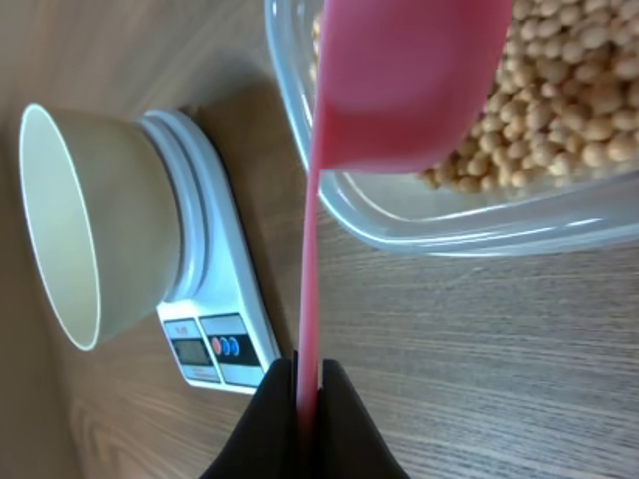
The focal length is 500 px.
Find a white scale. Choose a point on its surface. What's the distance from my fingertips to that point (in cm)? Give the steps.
Where the fingertips would meet: at (307, 383), depth ≈ 9.5 cm
White scale: at (211, 309), depth ≈ 35.9 cm
Ahead = object depth - fingertip depth = 35.9 - 9.5 = 26.4 cm
Right of the fingertips ≈ -6.9 cm
Down from the fingertips ≈ 4.4 cm
Straight-line distance = √(ahead² + right² + down²) = √(26.4² + (-6.9)² + 4.4²) = 27.6 cm
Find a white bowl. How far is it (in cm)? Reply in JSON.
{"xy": [101, 213], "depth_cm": 27.7}
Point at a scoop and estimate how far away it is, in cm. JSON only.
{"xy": [417, 0], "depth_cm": 9.5}
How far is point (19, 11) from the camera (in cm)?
65.3
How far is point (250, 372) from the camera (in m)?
0.344
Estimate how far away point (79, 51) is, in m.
0.550
